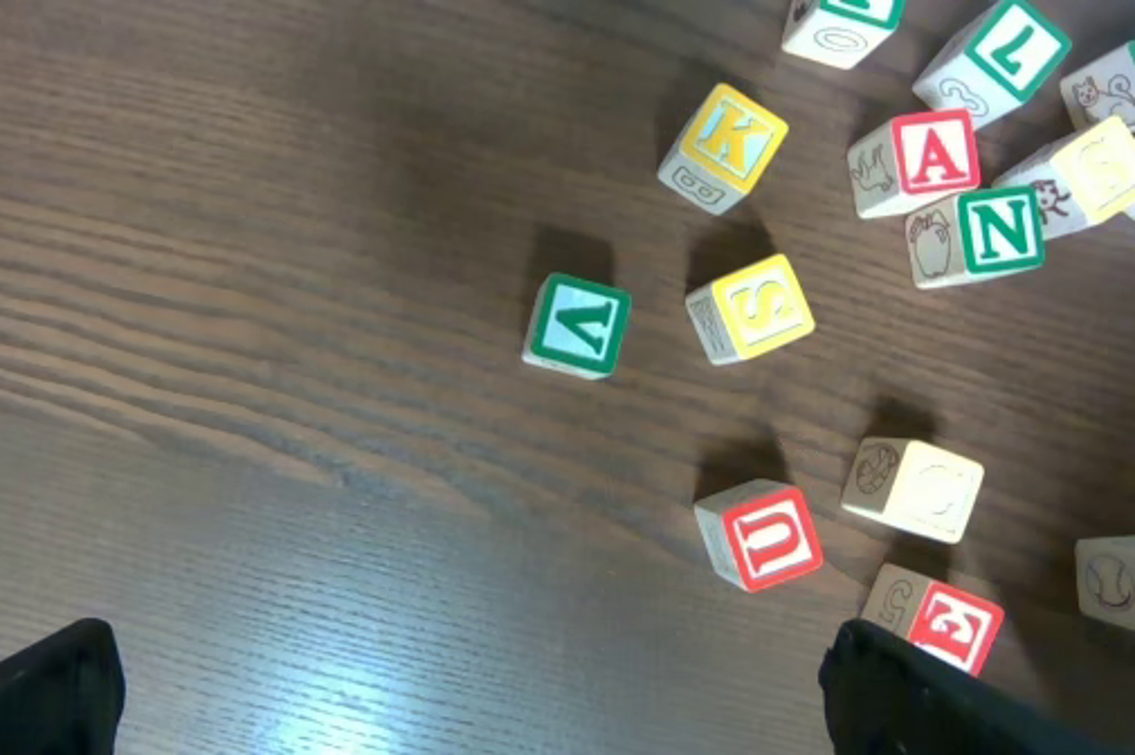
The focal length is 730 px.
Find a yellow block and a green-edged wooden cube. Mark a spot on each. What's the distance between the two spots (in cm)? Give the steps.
Yellow block: at (733, 135), depth ≈ 26.0 cm
Green-edged wooden cube: at (583, 311), depth ≈ 25.7 cm
Offset in the image plane ≈ 8.4 cm
Depth offset = 26.0 − 25.7 = 0.3 cm
Total distance = √(offset in the image plane² + depth offset²) = √(8.4² + 0.3²) = 8.4 cm
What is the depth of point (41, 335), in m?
0.283
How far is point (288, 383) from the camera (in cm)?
28.5
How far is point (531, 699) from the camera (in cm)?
28.4
